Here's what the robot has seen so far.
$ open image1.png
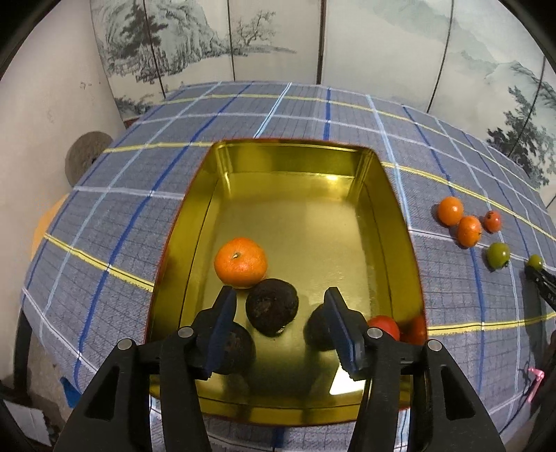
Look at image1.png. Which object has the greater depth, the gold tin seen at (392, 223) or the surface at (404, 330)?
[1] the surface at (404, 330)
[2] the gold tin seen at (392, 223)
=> 2
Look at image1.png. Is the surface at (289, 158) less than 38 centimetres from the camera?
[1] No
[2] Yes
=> 2
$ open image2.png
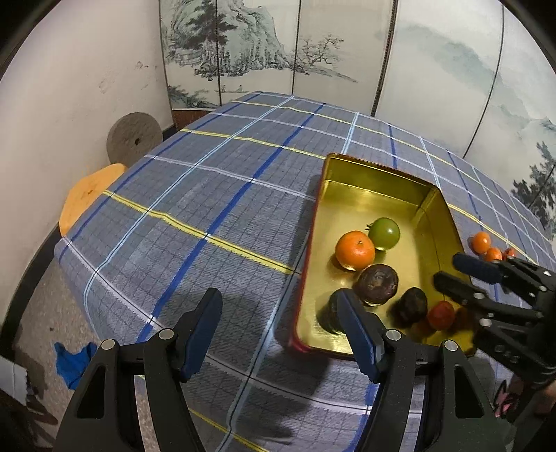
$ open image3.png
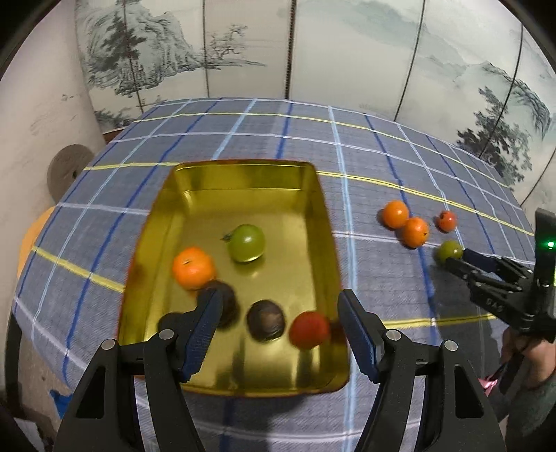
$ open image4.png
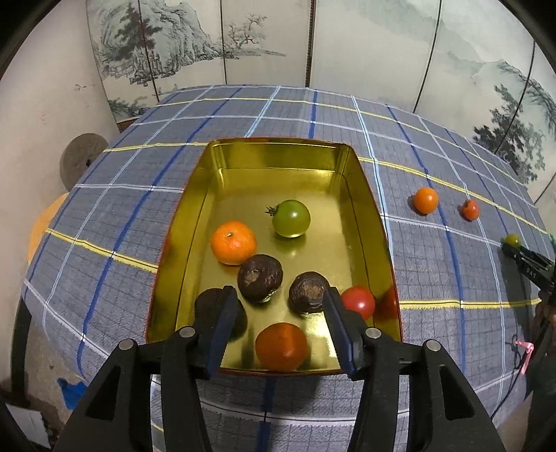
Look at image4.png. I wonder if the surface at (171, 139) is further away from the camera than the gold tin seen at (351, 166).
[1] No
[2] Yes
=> 2
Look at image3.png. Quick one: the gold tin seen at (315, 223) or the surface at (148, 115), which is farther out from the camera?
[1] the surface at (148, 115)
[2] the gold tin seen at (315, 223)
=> 1
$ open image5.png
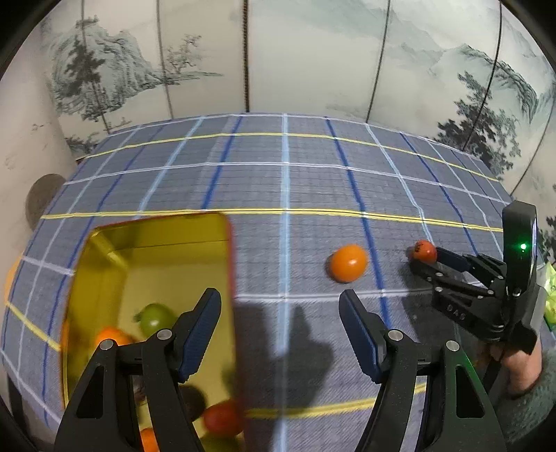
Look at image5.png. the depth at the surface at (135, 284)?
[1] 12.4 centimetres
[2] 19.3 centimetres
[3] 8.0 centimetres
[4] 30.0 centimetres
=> 2
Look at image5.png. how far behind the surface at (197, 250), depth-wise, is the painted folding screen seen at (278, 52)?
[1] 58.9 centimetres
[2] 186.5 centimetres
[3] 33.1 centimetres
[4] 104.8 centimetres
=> 3
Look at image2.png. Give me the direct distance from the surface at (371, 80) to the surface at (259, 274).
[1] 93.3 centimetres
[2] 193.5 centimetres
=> 1
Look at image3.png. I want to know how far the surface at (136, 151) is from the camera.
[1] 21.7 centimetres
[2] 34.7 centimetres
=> 2
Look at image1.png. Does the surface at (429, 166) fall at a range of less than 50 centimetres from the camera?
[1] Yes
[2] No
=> 1
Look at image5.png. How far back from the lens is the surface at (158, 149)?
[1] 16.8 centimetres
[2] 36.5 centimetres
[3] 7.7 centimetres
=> 2
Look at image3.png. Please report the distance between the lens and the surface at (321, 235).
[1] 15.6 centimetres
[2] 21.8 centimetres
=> 2
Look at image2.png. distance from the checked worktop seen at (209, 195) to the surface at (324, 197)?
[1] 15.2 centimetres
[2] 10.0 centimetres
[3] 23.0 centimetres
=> 1
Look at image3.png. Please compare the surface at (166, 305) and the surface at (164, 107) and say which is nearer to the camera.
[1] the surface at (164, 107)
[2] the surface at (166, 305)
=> 2
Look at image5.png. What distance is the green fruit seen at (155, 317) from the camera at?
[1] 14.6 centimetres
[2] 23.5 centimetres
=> 1
